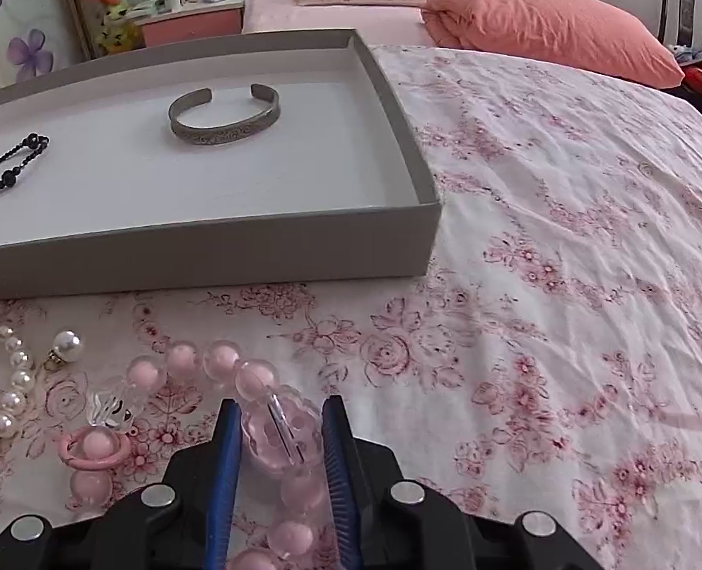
depth from camera for the silver cuff located at <225, 121>
Use centimetres. No need to be exact.
Answer:
24 cm.
please estimate depth for the grey tray located at <143, 253>
Use centimetres. No need to be exact.
Answer:
14 cm.
What's the distance between the bed located at <425, 13> and the loose pearl pendant located at <66, 347>? Use centimetres. No need to be exact.
Answer:
151 cm.
For the log: distance between the silver cuff located at <225, 121> and the grey tray located at <143, 253>? Use centimetres. No need to be exact.
Answer:
13 cm.
I want to know how far the bed located at <425, 13> is from the camera. Use centimetres. No need to be exact.
Answer:
126 cm.
What's the range from the camera to the point at <523, 456>? Use centimetres. No need to be exact.
Answer:
12 cm.
How much deeper does the point at <465, 220> sit in the image than the point at <488, 453>? Use centimetres. No need to be exact.
Answer:
7 cm.
